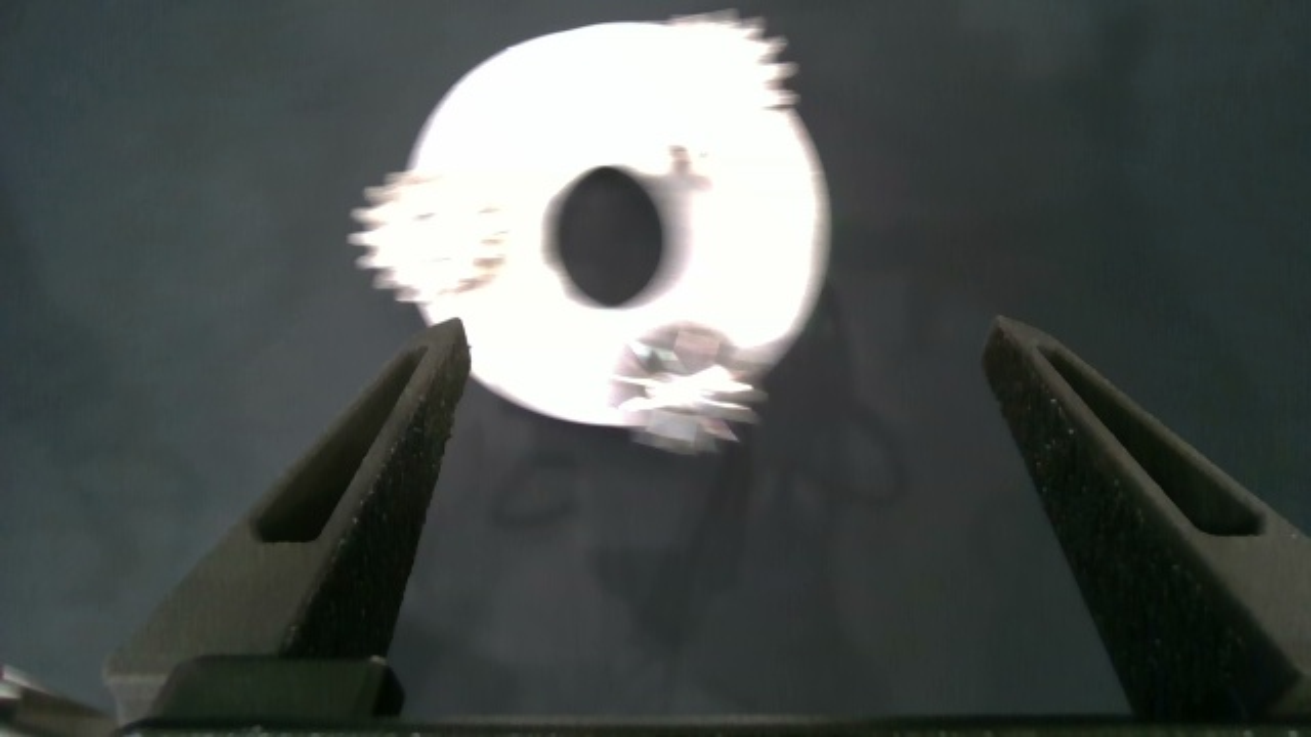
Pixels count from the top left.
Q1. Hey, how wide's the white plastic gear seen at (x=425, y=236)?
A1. 2.3 in

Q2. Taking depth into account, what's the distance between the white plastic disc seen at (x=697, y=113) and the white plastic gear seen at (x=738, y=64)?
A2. 0.8 in

